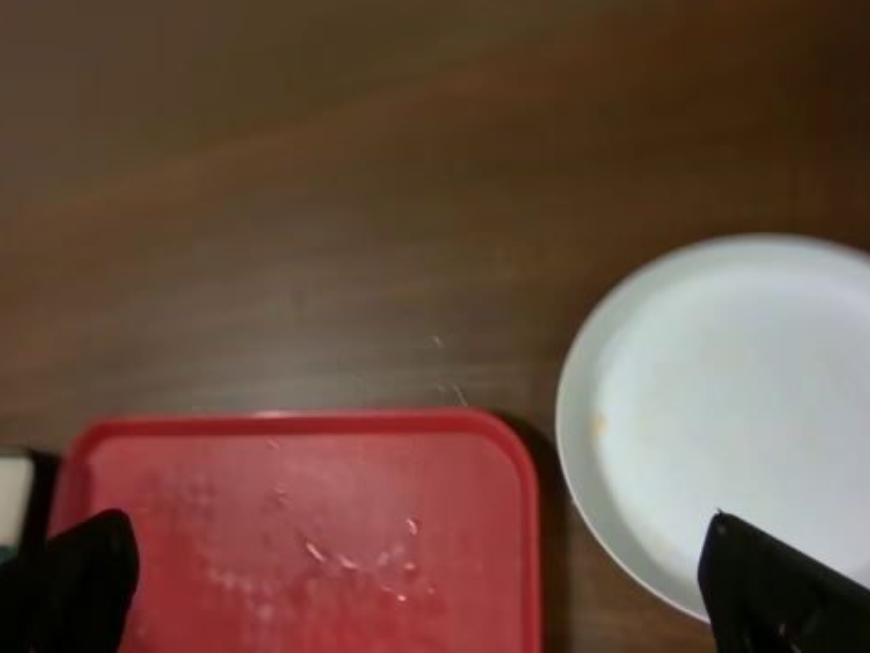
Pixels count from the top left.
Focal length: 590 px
Along the approach axis only, how far from the fingertips to the white plate at pixel (787, 418), in centimetres?
Approx. 17 cm.
Quick one: lateral offset from the jaws to the white plate at pixel (787, 418), in centimetres?
18 cm right, approximately.
